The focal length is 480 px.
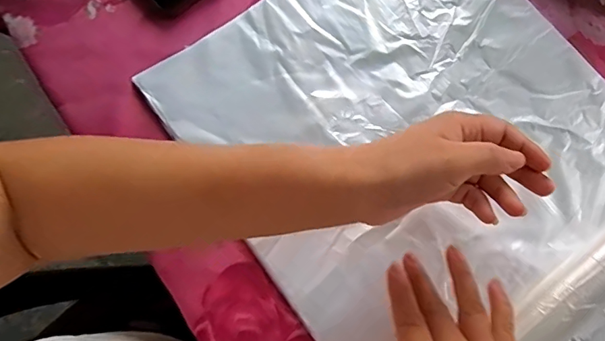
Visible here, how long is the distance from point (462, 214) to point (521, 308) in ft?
0.263

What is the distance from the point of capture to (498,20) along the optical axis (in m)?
0.386

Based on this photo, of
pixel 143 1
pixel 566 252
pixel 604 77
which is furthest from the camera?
pixel 143 1

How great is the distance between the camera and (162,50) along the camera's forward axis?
1.433ft

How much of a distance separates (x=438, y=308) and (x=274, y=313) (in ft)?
0.417

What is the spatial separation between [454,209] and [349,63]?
151mm

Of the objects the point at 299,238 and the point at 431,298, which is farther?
the point at 299,238

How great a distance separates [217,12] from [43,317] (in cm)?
35.2

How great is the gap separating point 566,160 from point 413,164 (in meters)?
0.173

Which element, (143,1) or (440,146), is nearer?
(440,146)

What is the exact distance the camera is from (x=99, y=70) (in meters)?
0.447

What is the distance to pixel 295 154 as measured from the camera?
27.2 centimetres

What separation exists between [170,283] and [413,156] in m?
0.231

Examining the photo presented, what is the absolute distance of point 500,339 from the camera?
0.920 ft

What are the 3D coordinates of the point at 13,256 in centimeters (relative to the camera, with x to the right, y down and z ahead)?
(-15.4, 4.6, 30.9)

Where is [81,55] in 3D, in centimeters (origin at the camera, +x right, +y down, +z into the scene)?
(-18.0, -9.9, 45.6)

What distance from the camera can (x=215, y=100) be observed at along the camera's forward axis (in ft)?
1.362

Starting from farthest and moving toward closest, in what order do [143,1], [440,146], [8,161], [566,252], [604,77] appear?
[143,1]
[604,77]
[566,252]
[8,161]
[440,146]

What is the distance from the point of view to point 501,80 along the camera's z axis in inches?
14.72

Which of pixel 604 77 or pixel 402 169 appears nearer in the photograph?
pixel 402 169

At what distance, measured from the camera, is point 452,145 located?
25.6cm

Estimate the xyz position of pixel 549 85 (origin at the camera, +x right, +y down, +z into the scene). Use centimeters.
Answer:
(20.4, -7.0, 36.4)

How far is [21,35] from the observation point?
0.466 meters
